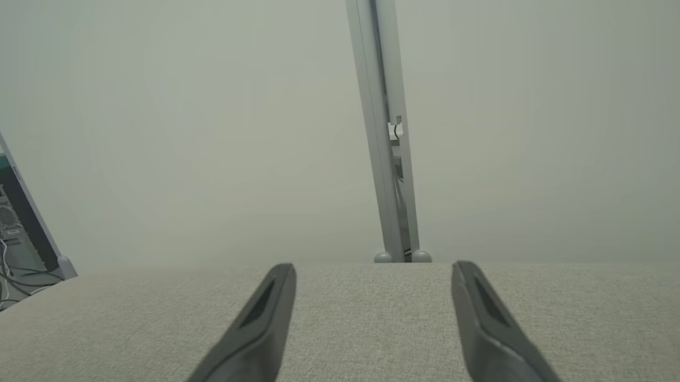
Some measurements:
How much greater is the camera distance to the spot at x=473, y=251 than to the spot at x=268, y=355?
618 mm.
